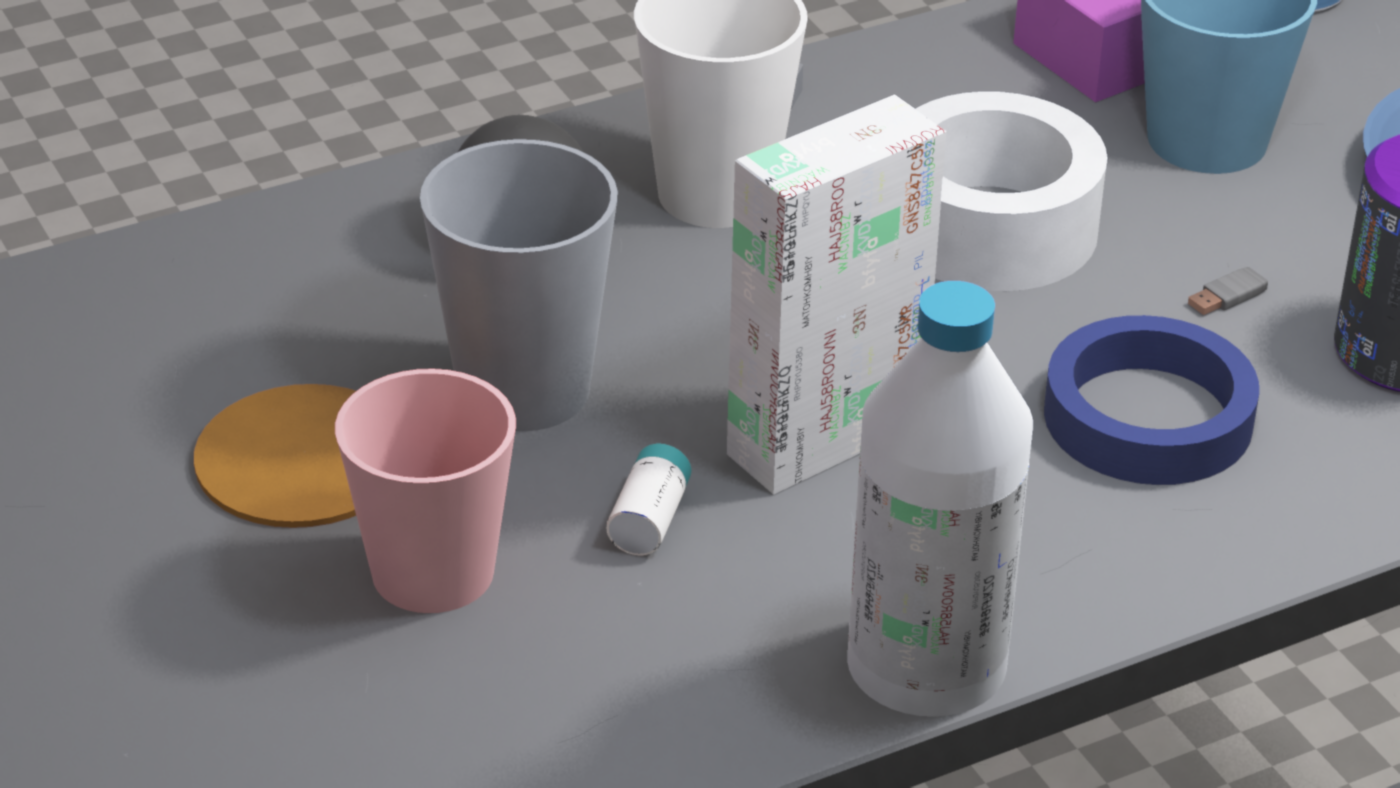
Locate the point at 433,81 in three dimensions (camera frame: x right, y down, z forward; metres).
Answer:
(-0.262, -0.308, 3.052)

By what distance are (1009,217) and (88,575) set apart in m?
0.482

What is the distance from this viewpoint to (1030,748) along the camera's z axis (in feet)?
7.685

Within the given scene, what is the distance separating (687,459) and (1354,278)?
338 millimetres

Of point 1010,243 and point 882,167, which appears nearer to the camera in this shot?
point 882,167

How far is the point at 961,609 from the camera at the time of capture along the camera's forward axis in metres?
1.287

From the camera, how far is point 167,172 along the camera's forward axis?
2922 millimetres

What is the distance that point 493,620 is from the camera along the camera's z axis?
53.83 inches

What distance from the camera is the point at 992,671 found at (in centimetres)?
132.3

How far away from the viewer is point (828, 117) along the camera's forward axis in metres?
1.686

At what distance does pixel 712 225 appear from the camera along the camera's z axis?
1.602m

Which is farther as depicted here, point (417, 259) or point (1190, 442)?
point (417, 259)

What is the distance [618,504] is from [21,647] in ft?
0.884

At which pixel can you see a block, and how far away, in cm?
(1085, 42), 168.9 cm

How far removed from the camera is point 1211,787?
7.589 ft

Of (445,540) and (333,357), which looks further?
(333,357)

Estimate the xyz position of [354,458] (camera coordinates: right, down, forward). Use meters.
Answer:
(-0.147, 0.027, 1.320)

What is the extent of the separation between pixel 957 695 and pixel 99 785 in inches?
14.23
